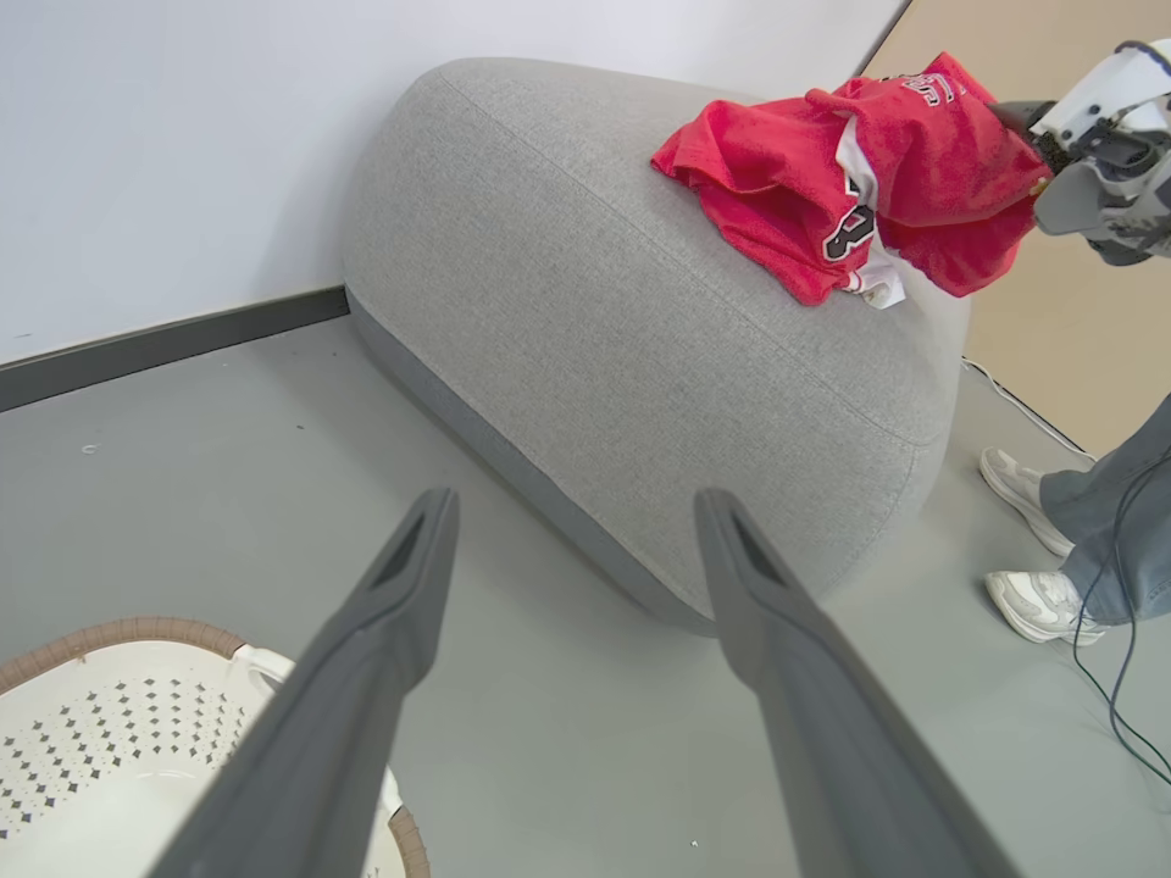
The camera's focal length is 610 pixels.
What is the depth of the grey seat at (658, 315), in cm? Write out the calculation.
Real size ≈ 51.1 cm
Edge pixels: (414, 85), (890, 533)
Apparent size = √((890 − 414)² + (533 − 85)²) = 654 px
Distance = focal length × real size ÷ apparent size = 610 × 51.1 ÷ 654 = 47.7 cm
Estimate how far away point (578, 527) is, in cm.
56.3
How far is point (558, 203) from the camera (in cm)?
44.4
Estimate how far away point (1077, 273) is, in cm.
148.2
